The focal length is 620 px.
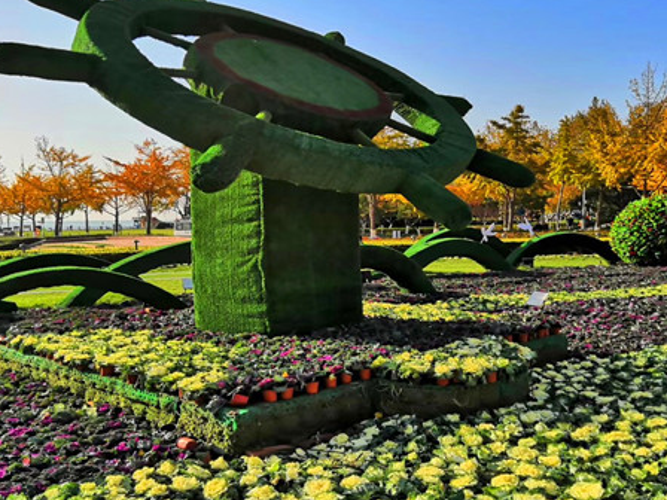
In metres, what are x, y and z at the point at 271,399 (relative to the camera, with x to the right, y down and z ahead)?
(-0.35, 0.86, 3.54)

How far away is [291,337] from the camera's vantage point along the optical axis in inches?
196

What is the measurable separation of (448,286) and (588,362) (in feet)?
16.5

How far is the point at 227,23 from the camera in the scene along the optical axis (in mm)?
5506

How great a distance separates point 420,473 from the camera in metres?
2.89

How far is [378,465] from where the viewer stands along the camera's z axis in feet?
10.3

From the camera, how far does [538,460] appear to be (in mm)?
3035

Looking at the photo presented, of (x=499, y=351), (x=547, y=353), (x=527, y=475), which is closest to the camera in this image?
(x=527, y=475)

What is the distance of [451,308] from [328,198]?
7.47ft

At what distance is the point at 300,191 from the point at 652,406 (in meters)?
3.01

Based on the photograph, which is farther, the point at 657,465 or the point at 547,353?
the point at 547,353

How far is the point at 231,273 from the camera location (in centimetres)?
516

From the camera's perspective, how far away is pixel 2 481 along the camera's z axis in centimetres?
308

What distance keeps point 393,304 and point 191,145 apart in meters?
3.88

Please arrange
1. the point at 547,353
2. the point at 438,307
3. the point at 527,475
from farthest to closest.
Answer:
the point at 438,307
the point at 547,353
the point at 527,475

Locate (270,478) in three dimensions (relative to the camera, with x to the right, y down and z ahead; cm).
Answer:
(-31, 112, 301)

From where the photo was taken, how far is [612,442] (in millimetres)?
3252

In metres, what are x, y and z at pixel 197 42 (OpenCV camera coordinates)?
(-1.04, -1.60, 4.86)

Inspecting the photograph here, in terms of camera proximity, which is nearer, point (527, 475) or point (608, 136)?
point (527, 475)

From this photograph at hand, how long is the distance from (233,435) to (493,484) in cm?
141

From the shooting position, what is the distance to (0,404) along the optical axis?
14.4 ft

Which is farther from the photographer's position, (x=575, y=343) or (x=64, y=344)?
(x=575, y=343)

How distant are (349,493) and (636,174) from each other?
30.2 meters
